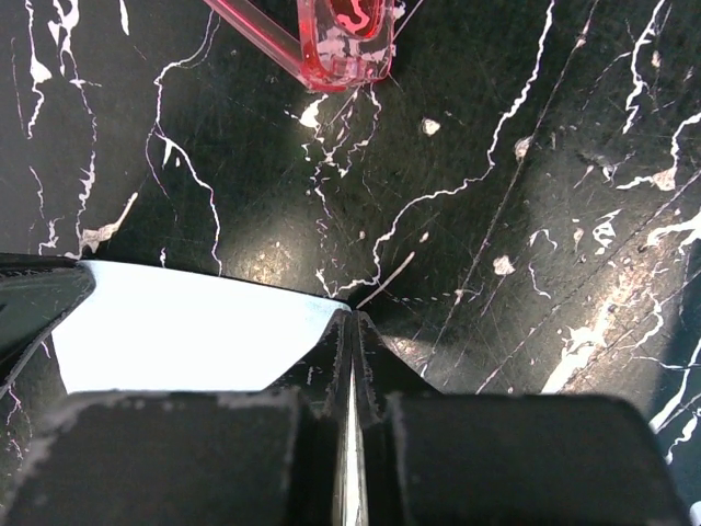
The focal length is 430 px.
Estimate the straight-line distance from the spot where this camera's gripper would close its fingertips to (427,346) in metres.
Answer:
0.029

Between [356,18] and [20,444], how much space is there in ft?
0.832

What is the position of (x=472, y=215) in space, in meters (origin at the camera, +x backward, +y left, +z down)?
(-0.132, -0.036, -0.016)

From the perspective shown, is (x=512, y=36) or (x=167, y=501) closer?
(x=167, y=501)

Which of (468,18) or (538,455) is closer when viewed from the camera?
(538,455)

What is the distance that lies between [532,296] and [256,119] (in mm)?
105

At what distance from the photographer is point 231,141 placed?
0.460 ft

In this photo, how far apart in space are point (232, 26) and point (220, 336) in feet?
0.355

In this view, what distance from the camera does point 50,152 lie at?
0.156 meters

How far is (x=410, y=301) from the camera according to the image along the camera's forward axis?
5.75 inches

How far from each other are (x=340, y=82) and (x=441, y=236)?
5.7 cm

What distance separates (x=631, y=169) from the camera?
0.119 meters

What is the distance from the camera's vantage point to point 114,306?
173mm

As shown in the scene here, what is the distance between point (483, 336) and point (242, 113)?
0.354 ft

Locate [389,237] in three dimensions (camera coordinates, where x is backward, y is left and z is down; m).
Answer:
(-0.140, -0.011, -0.010)

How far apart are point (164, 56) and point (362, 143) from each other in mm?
69

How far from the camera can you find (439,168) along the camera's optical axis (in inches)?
5.10

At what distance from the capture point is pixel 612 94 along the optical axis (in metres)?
0.114

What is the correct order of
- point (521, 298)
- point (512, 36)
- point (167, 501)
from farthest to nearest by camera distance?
point (521, 298)
point (512, 36)
point (167, 501)

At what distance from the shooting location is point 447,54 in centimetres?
11.9

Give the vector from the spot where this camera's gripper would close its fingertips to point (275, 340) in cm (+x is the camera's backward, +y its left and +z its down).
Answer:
(-1.3, 2.8, 0.8)

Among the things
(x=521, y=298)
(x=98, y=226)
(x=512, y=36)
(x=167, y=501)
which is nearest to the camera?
(x=167, y=501)

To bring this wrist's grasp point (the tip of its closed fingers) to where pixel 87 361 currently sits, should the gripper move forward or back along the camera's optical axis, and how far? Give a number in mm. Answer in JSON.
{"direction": "forward", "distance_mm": 37}

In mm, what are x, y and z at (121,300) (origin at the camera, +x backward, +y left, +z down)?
(-172, 94, 13)

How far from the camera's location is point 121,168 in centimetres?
15.2

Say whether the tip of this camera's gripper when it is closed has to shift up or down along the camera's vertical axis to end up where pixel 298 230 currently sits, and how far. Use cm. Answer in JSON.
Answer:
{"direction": "up", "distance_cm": 3.2}
